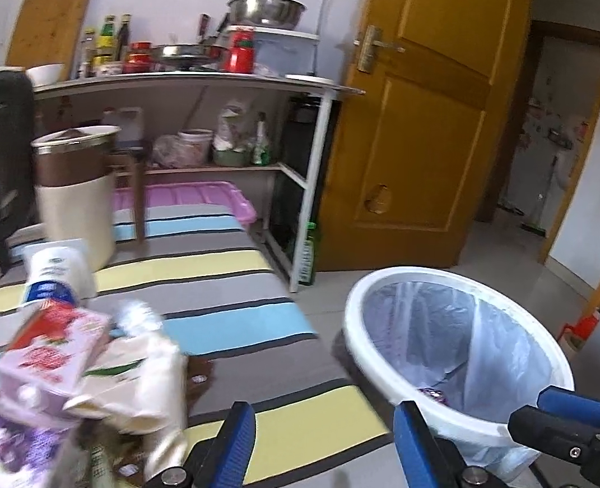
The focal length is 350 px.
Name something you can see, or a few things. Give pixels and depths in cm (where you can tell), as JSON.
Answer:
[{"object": "white bin", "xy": [470, 426], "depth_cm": 18.5}, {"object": "crumpled cream bag", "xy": [142, 391], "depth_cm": 12.9}, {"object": "pink carton", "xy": [51, 352], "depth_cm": 13.8}, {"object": "striped tablecloth", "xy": [274, 374], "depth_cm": 22.1}, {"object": "wooden door", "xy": [422, 141], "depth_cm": 127.8}, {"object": "purple carton", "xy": [7, 452]}]

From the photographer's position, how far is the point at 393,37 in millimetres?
1036

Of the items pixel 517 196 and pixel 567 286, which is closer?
pixel 567 286

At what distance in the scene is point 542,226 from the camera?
3.090m

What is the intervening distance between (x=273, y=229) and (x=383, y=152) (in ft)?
1.858

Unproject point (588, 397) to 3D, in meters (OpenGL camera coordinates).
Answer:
(0.164, -0.077, -0.129)

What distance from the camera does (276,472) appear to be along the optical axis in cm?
15.3

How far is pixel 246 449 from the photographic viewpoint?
3.59 inches

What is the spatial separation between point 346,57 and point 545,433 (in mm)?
1542

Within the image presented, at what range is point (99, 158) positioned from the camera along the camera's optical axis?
0.267 m

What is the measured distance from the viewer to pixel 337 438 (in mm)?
179

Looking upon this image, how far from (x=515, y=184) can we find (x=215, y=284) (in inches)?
133.71

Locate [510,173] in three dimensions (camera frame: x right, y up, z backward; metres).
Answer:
(1.928, 0.761, -2.765)

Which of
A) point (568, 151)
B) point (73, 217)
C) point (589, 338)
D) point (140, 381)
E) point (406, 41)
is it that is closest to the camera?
point (140, 381)

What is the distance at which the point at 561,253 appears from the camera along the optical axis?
79.88 inches

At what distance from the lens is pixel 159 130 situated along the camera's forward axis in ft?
3.959

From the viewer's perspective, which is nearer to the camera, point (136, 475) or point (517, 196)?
point (136, 475)

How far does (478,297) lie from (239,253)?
0.289 metres
